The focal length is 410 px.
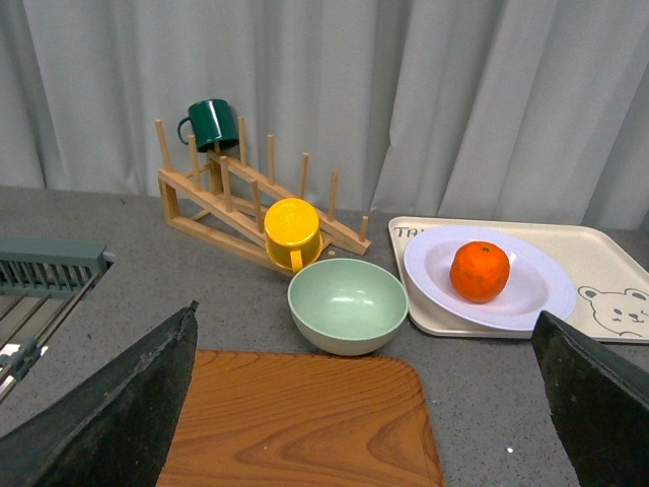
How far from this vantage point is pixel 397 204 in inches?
29.42

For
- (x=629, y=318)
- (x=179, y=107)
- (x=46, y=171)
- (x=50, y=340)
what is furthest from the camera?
(x=46, y=171)

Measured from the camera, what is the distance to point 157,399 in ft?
0.260

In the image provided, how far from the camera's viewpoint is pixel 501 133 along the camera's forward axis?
65.6cm

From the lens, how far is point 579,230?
0.736 metres

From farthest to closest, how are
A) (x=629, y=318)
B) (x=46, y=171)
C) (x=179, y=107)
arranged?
(x=46, y=171), (x=179, y=107), (x=629, y=318)

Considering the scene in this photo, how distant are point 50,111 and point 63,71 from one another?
76 millimetres

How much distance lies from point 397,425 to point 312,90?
1.651ft

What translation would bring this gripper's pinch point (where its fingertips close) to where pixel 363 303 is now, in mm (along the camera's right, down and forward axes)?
(40, 50, 413)

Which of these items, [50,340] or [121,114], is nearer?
[50,340]

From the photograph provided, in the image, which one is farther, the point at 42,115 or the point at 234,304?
the point at 42,115

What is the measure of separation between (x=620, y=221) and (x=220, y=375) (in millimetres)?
784

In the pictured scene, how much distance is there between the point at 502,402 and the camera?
0.420 meters

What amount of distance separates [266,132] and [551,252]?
1.719ft

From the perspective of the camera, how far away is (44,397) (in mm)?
396

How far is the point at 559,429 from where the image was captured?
9.0 cm

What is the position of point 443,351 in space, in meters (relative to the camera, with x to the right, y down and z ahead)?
(0.141, 0.121, 0.477)

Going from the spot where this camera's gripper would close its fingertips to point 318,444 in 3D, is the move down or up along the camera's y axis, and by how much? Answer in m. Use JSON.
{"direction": "down", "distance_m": 0.156}

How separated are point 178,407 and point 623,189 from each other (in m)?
0.880

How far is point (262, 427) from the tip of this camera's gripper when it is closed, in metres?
0.312

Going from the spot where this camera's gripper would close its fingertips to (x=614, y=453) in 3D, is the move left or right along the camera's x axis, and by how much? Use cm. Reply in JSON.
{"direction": "right", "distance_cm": 4.4}

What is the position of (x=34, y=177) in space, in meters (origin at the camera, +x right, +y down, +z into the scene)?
(-0.541, -0.136, 0.750)

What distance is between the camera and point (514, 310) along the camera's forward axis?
543mm

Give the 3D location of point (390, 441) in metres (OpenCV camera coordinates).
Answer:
(0.061, 0.175, 0.366)

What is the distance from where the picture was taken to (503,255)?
0.517m

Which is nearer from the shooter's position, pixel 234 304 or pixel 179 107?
pixel 234 304

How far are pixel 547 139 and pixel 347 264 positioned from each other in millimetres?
423
